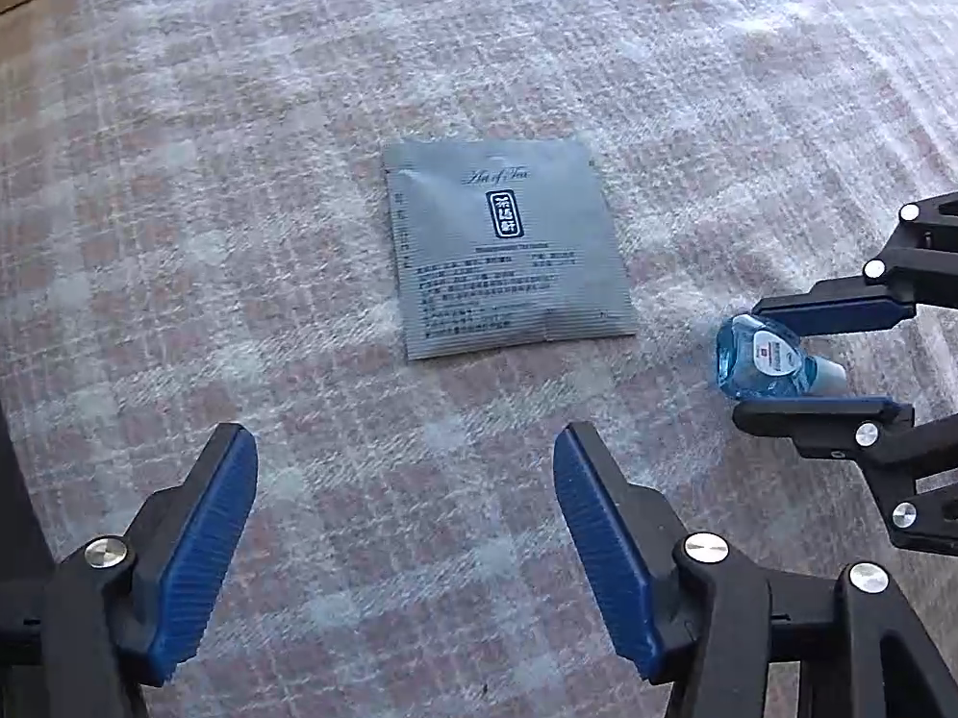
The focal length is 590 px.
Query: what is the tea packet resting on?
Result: it's resting on a plaid cloth.
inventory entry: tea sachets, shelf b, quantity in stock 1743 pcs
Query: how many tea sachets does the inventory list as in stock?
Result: the inventory lists 1743 pcs in stock.
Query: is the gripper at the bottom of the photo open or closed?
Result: wide open
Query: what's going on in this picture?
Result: a grey tea sachet lies on a plaid cloth while a gripper on the right closes around a small blue bottle and another gripper sits open in front.
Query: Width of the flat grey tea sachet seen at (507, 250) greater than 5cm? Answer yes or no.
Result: yes
